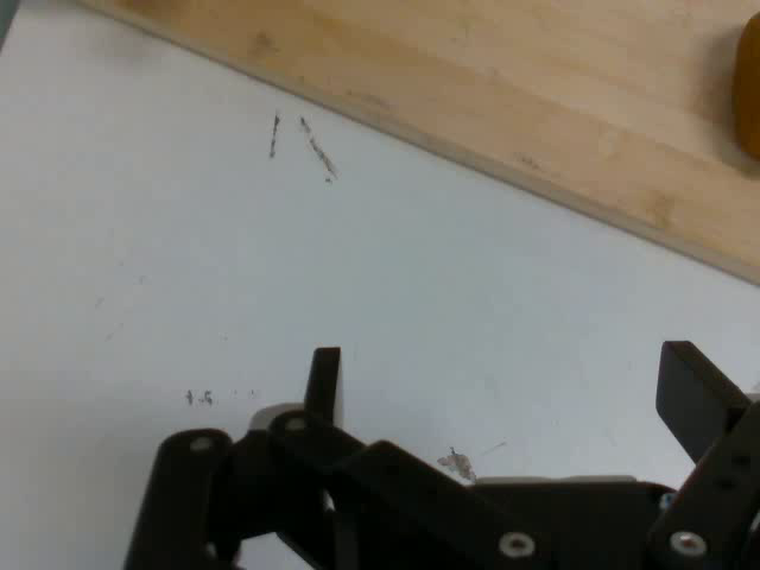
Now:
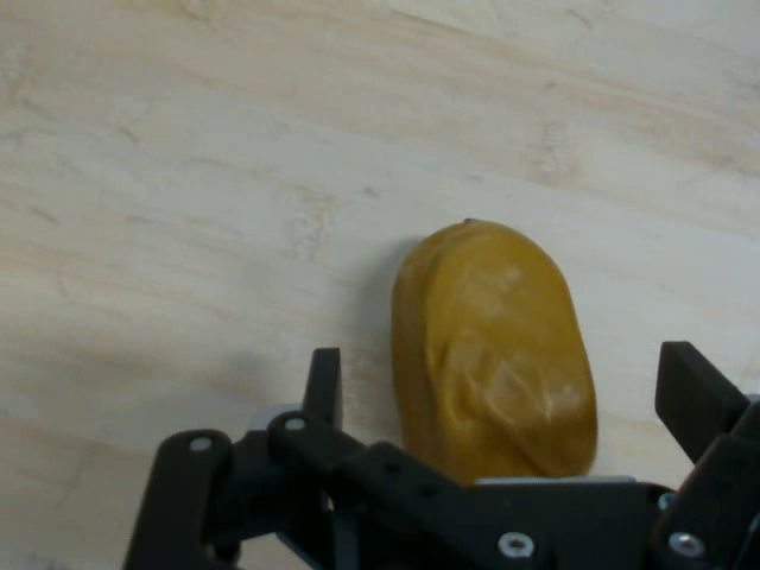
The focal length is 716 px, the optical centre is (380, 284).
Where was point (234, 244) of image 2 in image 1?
[646, 20]
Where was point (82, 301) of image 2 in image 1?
[562, 38]
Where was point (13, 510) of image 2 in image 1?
[522, 131]
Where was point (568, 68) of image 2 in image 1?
out of view
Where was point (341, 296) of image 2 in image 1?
[706, 53]
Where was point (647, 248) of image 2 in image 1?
out of view
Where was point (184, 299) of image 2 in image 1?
[617, 44]
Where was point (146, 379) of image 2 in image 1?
[594, 80]
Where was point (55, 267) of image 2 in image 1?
[549, 21]
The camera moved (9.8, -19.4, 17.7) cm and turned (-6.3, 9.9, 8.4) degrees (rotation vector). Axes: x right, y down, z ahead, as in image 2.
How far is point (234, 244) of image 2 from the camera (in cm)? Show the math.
In image 1: (646, 20)
Lens distortion: small
Without the rotation = (646, 20) rotated by (6.3, -9.9, -8.4) degrees = (476, -87)
Disparity in y = -87 - 244 = -331 px
Pixels from centre = -87 - 284 = -371 px
Depth = (focal length * move down - pixels from centre * move ahead) / disparity = (716 * (-19.4) - (-371) * 17.7) / (-331) = (-13890.4 - (-6566.7)) / (-331) = -7323.7 / (-331) = 22.1 cm
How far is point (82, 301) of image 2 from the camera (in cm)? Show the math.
In image 1: (562, 38)
Lens distortion: small
Without the rotation = (562, 38) rotated by (6.3, -9.9, -8.4) degrees = (396, -62)
Disparity in y = -62 - 301 = -363 px
Pixels from centre = -62 - 284 = -346 px
Depth = (focal length * move down - pixels from centre * move ahead) / disparity = (716 * (-19.4) - (-346) * 17.7) / (-363) = (-13890.4 - (-6124.2)) / (-363) = -7766.2 / (-363) = 21.4 cm
